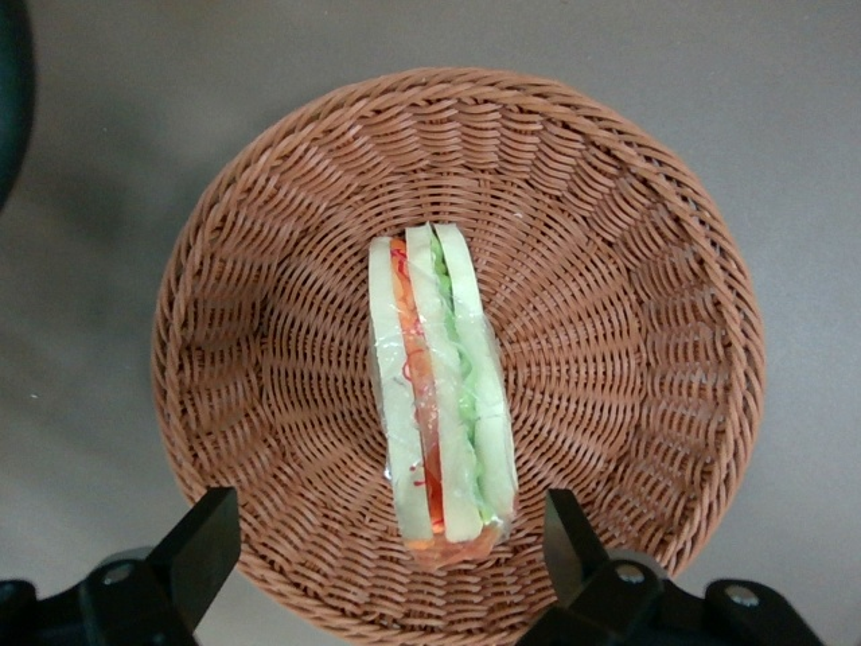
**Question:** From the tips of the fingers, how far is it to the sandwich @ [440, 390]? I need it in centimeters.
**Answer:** 5.3 centimeters.

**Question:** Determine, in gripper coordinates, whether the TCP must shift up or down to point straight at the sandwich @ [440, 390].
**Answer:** Up.

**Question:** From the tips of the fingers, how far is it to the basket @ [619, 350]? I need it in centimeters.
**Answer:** 16.5 centimeters.

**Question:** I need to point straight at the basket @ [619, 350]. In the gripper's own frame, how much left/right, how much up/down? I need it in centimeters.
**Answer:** 11.2 centimeters right, then 2.2 centimeters up.

